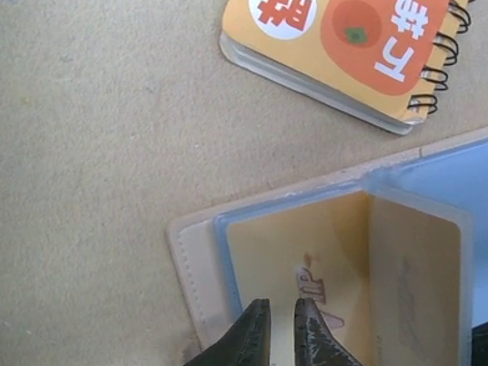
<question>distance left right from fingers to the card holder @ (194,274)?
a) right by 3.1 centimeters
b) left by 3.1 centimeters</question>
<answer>b) left by 3.1 centimeters</answer>
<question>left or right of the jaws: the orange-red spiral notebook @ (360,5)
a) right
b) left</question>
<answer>a) right</answer>
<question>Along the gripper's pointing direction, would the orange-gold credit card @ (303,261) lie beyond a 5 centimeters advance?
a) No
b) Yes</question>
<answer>a) No</answer>
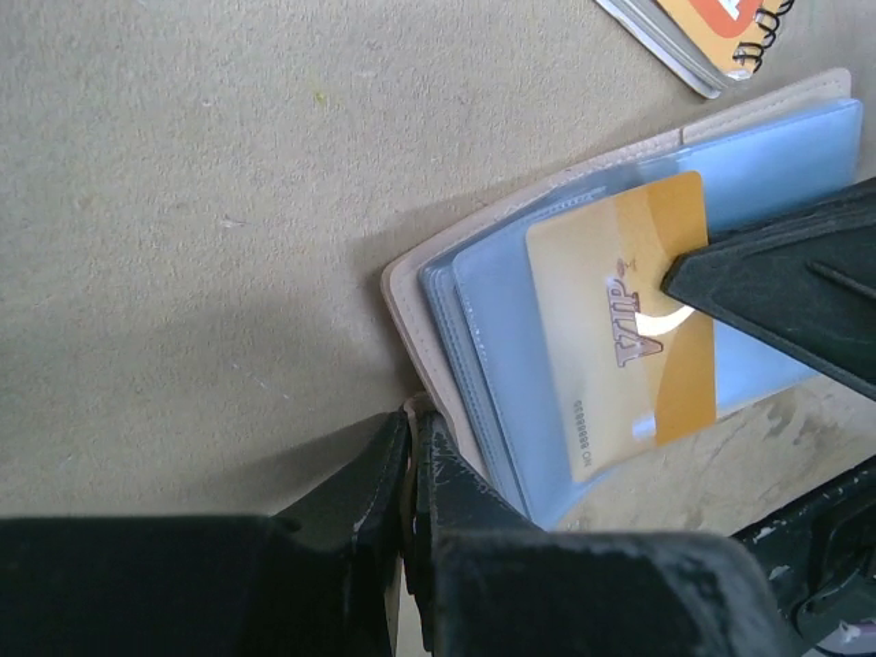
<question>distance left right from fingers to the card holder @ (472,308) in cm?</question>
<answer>right by 1.5 centimeters</answer>
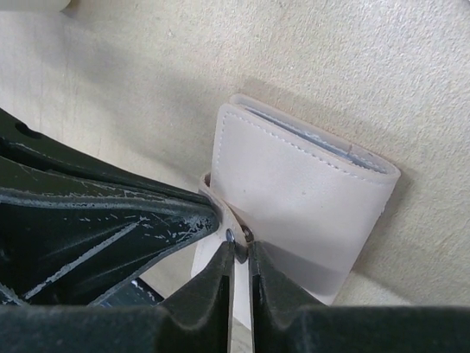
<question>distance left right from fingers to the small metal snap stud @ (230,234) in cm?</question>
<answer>left by 0.5 centimeters</answer>
